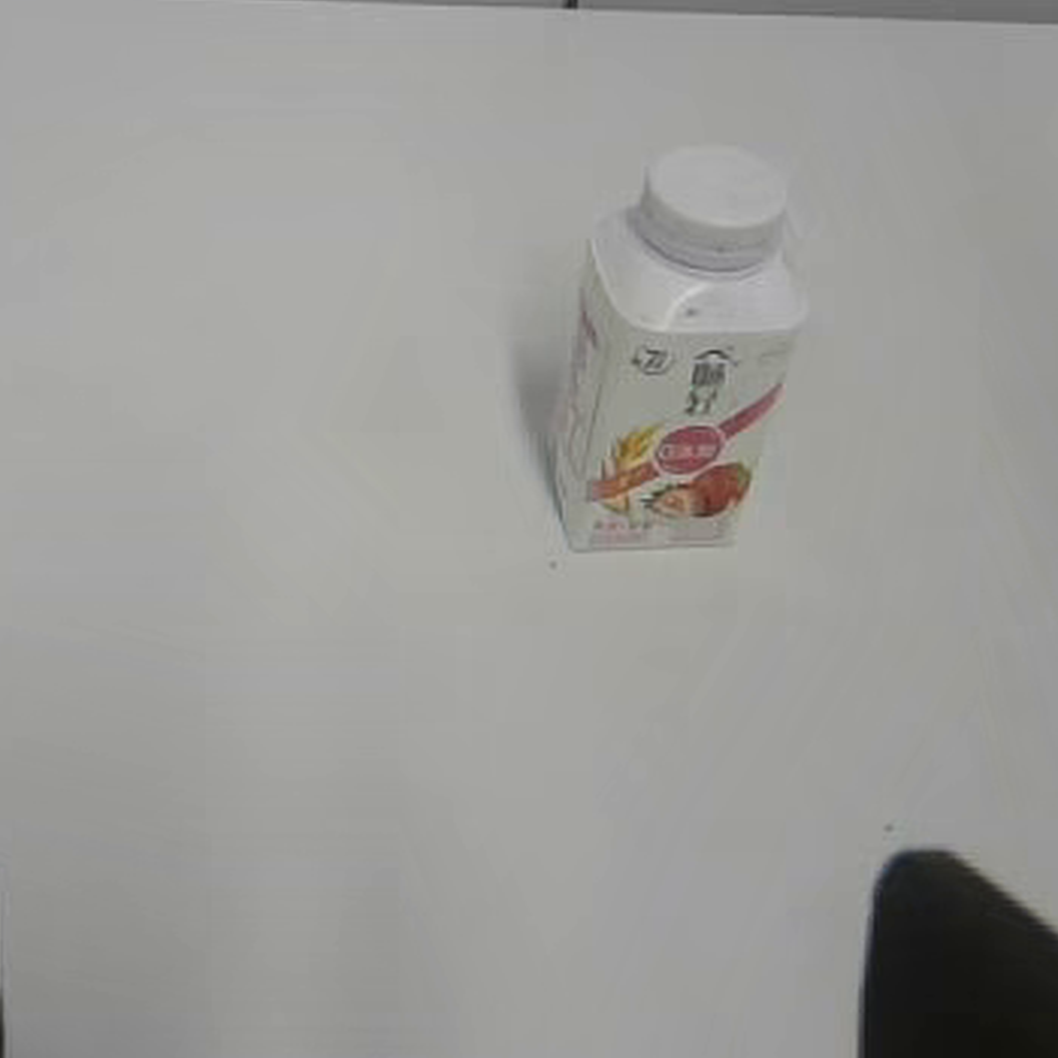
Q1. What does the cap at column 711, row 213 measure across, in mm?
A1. 34

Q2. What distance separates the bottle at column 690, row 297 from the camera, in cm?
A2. 35.9

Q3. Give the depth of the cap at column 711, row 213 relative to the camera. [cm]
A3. 34.8

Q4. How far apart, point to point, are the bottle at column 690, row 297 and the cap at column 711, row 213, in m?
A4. 0.021

